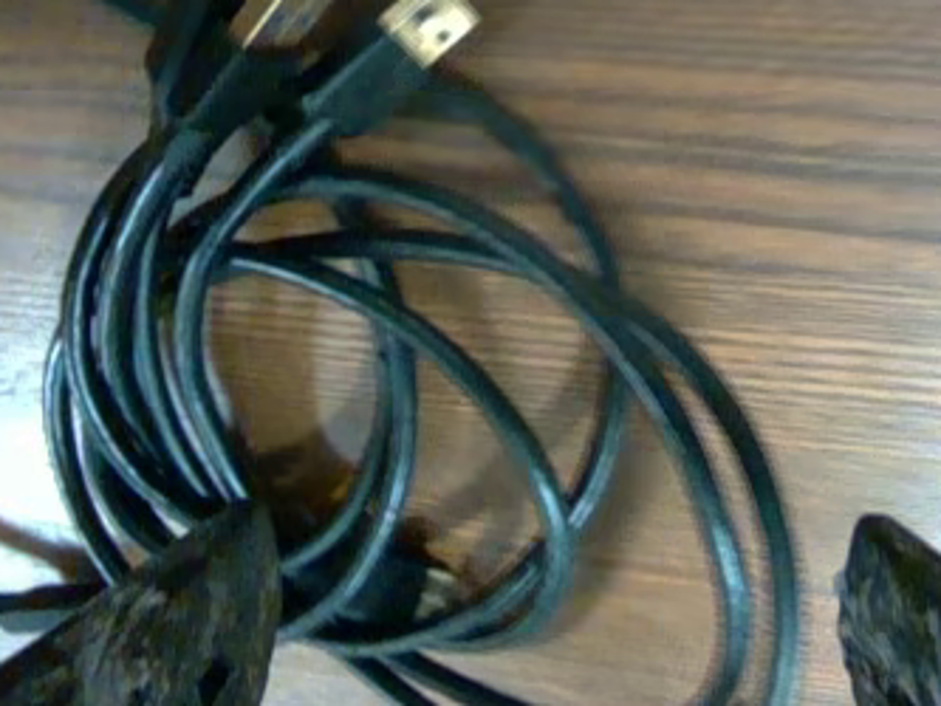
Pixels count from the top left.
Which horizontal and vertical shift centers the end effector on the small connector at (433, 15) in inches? 0.9 inches to the left and 1.6 inches up should do it.
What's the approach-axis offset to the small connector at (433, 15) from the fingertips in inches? 3.3 inches in the pointing direction.
